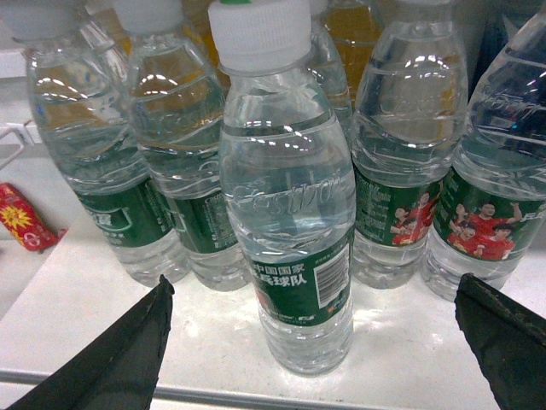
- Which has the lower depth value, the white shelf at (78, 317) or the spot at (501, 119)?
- The spot at (501, 119)
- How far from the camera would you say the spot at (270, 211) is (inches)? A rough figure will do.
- 5 inches
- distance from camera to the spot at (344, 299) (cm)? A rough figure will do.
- 19 centimeters
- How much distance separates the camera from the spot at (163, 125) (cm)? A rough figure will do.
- 20 centimeters
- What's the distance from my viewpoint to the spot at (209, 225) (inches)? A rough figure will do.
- 9 inches
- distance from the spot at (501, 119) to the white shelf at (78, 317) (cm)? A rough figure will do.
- 35 centimeters
